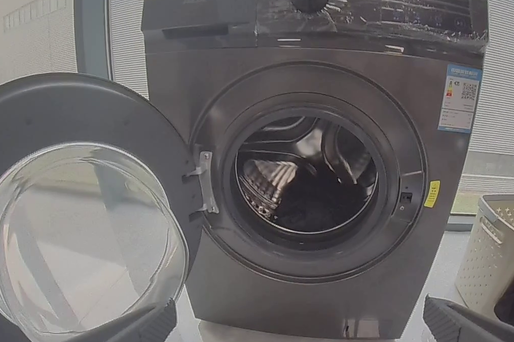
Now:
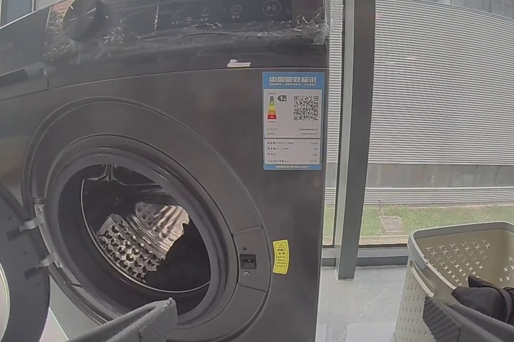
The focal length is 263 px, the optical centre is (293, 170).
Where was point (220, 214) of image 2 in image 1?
[395, 160]
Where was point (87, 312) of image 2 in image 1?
[227, 252]
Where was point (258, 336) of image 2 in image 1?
[392, 263]
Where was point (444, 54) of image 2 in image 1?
[503, 49]
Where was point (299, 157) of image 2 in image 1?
[460, 123]
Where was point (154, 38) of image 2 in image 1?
[379, 26]
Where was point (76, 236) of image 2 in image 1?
[234, 182]
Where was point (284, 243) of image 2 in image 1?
[437, 183]
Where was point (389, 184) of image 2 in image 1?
hidden
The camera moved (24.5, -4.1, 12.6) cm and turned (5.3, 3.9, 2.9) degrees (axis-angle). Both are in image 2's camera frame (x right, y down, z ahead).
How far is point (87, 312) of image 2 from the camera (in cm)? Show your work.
In image 1: (227, 252)
Lens distortion: too large to triangulate
Depth ≈ 40.8 cm
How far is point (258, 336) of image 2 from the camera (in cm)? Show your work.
In image 1: (392, 263)
Lens distortion: too large to triangulate
Depth ≈ 39.2 cm
